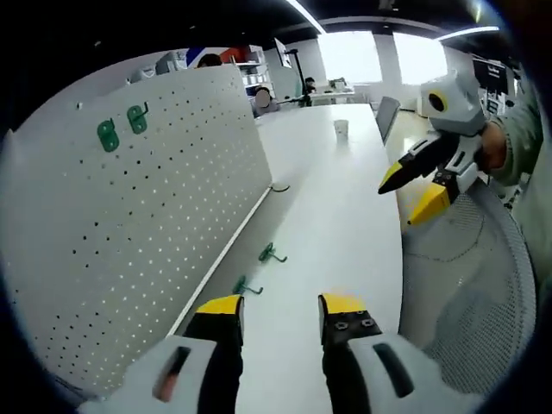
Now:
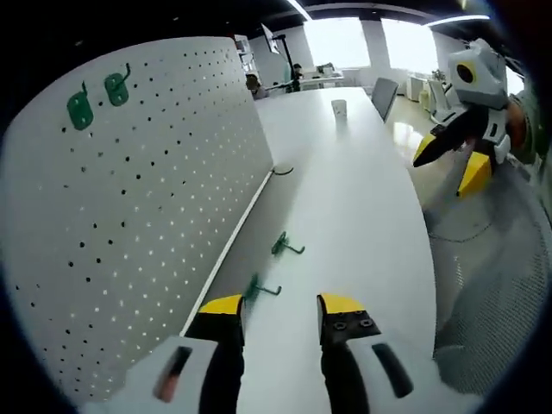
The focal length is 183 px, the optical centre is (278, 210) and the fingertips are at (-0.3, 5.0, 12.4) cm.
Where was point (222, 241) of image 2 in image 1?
[217, 249]
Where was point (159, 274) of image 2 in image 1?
[157, 279]
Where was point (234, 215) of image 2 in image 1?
[231, 225]
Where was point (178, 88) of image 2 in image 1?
[187, 115]
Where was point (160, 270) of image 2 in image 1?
[158, 276]
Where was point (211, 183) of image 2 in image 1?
[212, 197]
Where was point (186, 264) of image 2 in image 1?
[180, 272]
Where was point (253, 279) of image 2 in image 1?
[240, 280]
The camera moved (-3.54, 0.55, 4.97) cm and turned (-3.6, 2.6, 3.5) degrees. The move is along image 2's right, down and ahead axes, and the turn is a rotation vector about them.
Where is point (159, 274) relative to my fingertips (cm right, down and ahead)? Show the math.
In image 1: (157, 279)
Lens distortion: too large to triangulate
Estimated depth ≈ 18.9 cm
Right of the camera ≈ -15.3 cm
Down from the camera ≈ 8.2 cm
Offset = (right, down, depth) - fingertips = (-15.3, 8.2, 18.9) - (-0.3, 5.0, 12.4) = (-15.0, 3.2, 6.5) cm
If I closed now, would that point be between the fingertips? no
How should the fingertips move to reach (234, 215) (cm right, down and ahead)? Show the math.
In image 1: (231, 225)
Lens distortion: small
Without the rotation = (231, 225) rotated by (3.6, -2.6, -3.5) degrees = (223, 217)
Disparity in x = 223 - 234 = -11 px
Pixels from centre = 223 - 278 = -55 px
Depth = (focal length × move right - pixels from centre × move ahead) / disparity = (183 × (-3.54) - (-55) × 4.97) / (-11) = (-647.82 - (-273.35)) / (-11) = -374.47 / (-11) = 34.0 cm
Right of the camera ≈ -8.5 cm
Down from the camera ≈ 0.8 cm
Offset = (right, down, depth) - fingertips = (-8.5, 0.8, 34.0) - (-0.3, 5.0, 12.4) = (-8.2, -4.2, 21.6) cm
If I closed now, would that point be between the fingertips? no
